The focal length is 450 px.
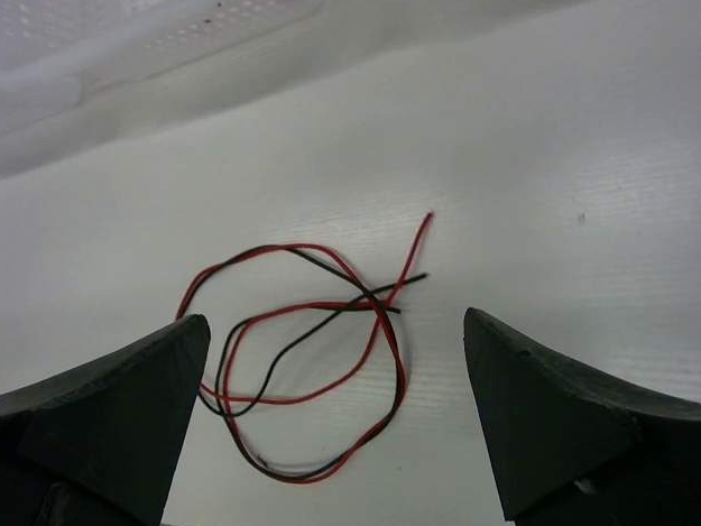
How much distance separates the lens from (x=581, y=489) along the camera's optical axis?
7.5 centimetres

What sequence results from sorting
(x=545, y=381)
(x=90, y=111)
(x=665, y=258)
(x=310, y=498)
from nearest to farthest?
(x=545, y=381), (x=665, y=258), (x=310, y=498), (x=90, y=111)

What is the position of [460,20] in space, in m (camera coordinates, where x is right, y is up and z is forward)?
(0.070, 0.153, 0.279)

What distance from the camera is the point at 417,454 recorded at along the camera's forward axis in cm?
29.9

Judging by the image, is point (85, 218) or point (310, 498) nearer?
point (310, 498)

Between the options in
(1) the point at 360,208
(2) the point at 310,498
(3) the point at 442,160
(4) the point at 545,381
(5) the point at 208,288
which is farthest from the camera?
(5) the point at 208,288

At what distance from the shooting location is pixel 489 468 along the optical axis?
0.281 m

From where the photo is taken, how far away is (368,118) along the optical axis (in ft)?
1.001

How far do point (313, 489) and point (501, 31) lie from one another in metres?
0.341

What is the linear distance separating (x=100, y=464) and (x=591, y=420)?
9.0 centimetres

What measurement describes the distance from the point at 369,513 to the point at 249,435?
11.0 centimetres

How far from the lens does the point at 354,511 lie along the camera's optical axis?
0.319 metres

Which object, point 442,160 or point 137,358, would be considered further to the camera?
point 442,160

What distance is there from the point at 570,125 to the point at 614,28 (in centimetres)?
5.6

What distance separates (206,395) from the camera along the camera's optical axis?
369mm

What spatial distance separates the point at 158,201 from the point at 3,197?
8.72 inches

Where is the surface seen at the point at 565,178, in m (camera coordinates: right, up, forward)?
(0.126, 0.049, 0.258)

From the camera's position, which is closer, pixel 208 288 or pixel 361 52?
pixel 361 52

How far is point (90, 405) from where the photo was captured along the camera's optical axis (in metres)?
0.082

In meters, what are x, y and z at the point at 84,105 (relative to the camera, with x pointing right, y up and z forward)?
(-0.251, 0.148, 0.414)

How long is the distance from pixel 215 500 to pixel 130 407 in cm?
32.7

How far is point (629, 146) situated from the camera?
24.5cm

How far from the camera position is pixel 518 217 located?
0.269 meters
